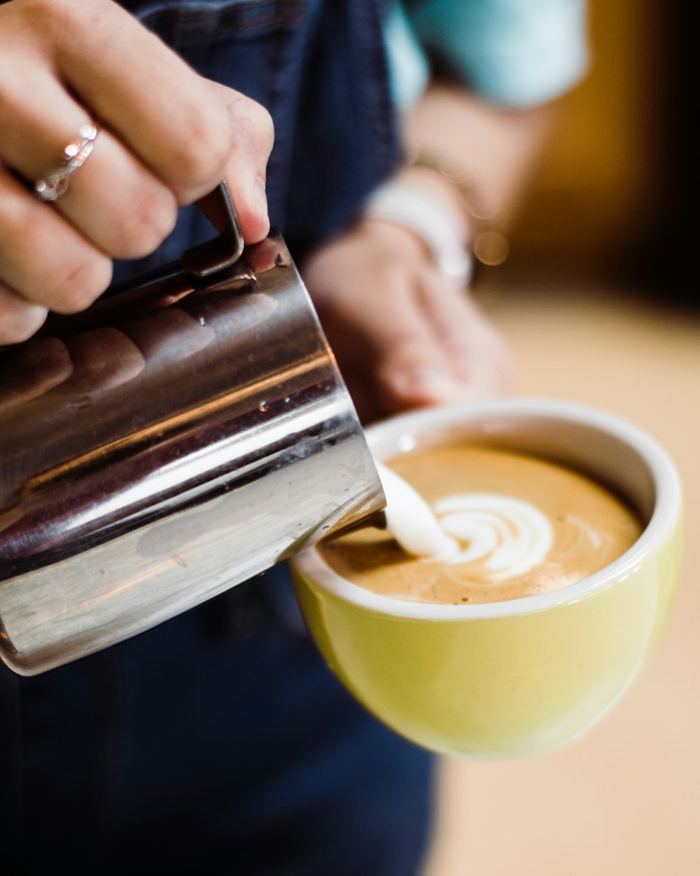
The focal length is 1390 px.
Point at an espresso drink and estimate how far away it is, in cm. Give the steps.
Position in the image: (492, 530)
Opposite edges: (321, 551), (633, 514)
Apparent size = sqrt((633 - 321)^2 + (551 - 514)^2) = 314 px
Physical size: about 8.7 cm
Distance = focal length * physical size / apparent size = 1390 * 8.7 / 314 = 38.5 cm
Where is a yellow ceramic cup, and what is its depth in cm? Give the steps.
Position in the image: (515, 638)
Opposite edges: (387, 722), (660, 447)
Apparent size = sqrt((660 - 387)^2 + (722 - 447)^2) = 387 px
Physical size: about 9.8 cm
Distance = focal length * physical size / apparent size = 1390 * 9.8 / 387 = 35.2 cm
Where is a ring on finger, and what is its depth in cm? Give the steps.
Position in the image: (68, 165)
Opposite edges: (42, 200), (94, 126)
Apparent size = sqrt((94 - 42)^2 + (200 - 126)^2) = 90 px
Physical size: about 1.9 cm
Distance = focal length * physical size / apparent size = 1390 * 1.9 / 90 = 29.3 cm
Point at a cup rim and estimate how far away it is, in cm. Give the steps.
Position in the image: (542, 599)
Opposite edges: (300, 570), (673, 462)
Apparent size = sqrt((673 - 300)^2 + (570 - 462)^2) = 388 px
Physical size: about 10.0 cm
Distance = focal length * physical size / apparent size = 1390 * 10.0 / 388 = 35.8 cm
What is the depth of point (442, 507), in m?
0.400
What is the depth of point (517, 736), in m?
0.356
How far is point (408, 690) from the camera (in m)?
0.349
